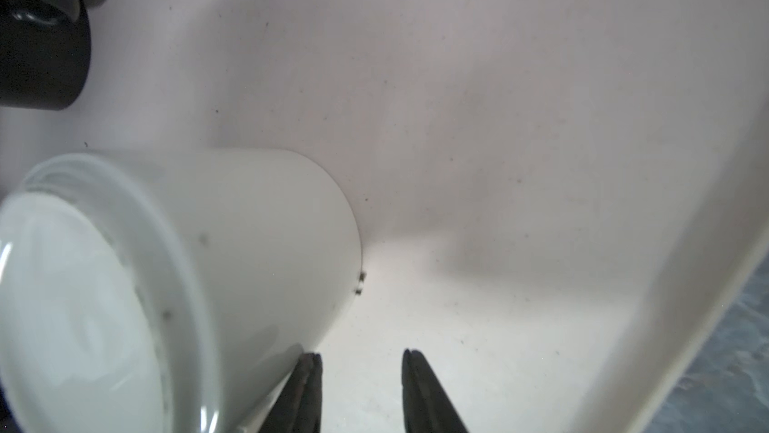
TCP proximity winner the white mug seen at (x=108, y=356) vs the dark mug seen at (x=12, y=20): The white mug
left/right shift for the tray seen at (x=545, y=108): 6.1 cm right
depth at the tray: 9.7 cm
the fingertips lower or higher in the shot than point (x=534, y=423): Higher
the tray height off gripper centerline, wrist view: 6.6 cm up
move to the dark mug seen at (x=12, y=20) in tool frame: 16.7 cm left; 9.1 cm up; 10.7 cm forward
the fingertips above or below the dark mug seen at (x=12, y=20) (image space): Below
